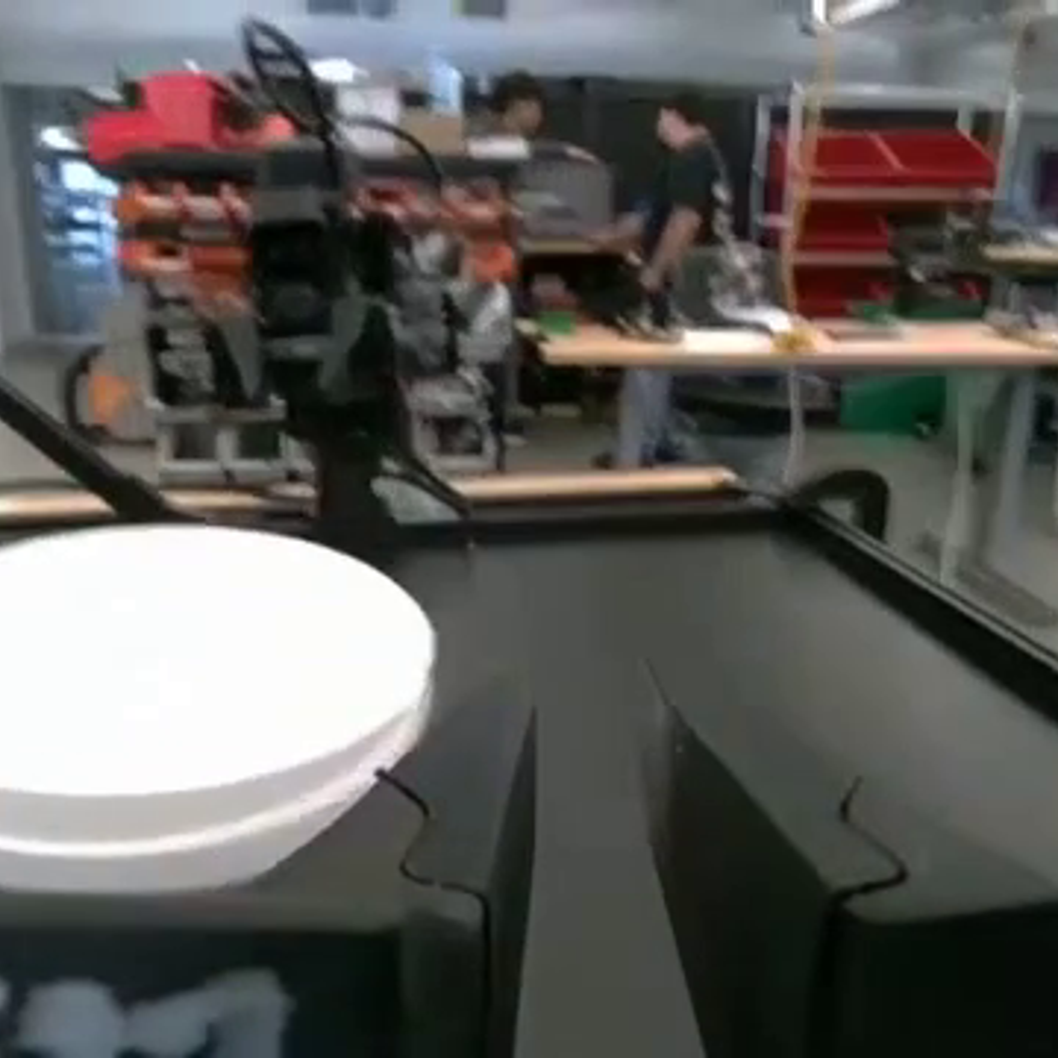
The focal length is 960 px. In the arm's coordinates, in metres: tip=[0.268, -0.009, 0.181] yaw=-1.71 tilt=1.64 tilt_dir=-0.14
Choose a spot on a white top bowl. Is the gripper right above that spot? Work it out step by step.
White top bowl: at (130, 695)
Where the gripper would land: below the image
Gap right in the image ~ -0.102 m
Gap up in the image ~ 0.116 m
Image right, in the arm's axes = (cos(yaw), sin(yaw)) = (cos(-1.71), sin(-1.71)) = (-0.139, -0.990)
Image up, in the arm's axes = (-sin(yaw), cos(yaw)) = (0.990, -0.139)
Move = gap right * image right + gap up * image up = -0.102 * (-0.139, -0.990) + 0.116 * (0.990, -0.139) = (0.129, 0.085) m
Goal = tip + move = (0.268, -0.009) + (0.129, 0.085) = (0.397, 0.076) m
Length of the move = sqrt(0.129**2 + 0.085**2) = 0.154 m
Lined up (within 0.02 m)? 0.154 >= 0.02, so no
